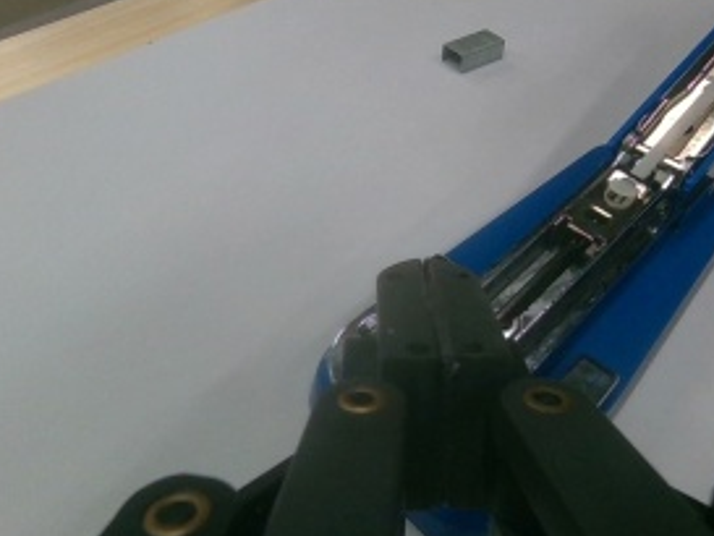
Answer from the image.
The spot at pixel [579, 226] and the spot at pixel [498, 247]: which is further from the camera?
Comparing how far the spot at pixel [579, 226] and the spot at pixel [498, 247] are from the camera, the farther is the spot at pixel [498, 247].

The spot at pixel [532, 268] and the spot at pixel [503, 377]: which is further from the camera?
Comparing how far the spot at pixel [532, 268] and the spot at pixel [503, 377] are from the camera, the farther is the spot at pixel [532, 268].

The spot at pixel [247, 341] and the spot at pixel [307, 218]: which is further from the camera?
Comparing how far the spot at pixel [247, 341] and the spot at pixel [307, 218] are from the camera, the farther is the spot at pixel [307, 218].

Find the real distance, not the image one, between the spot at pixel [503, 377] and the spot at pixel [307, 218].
From the spot at pixel [503, 377] to the spot at pixel [307, 218] it is 11.2 cm.

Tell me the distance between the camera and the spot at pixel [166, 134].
In camera coordinates, the spot at pixel [166, 134] has a depth of 21.0 cm.

